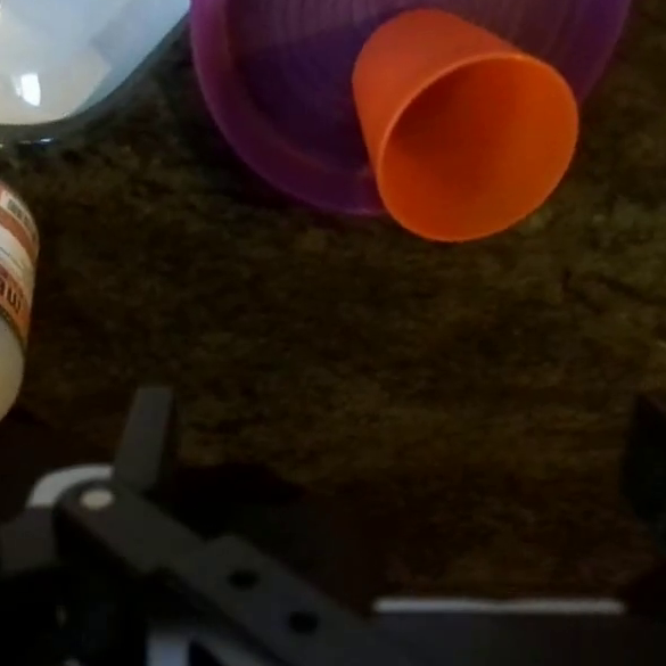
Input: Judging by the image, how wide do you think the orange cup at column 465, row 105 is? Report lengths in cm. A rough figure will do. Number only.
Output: 9
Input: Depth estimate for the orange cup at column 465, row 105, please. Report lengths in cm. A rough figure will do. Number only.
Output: 36
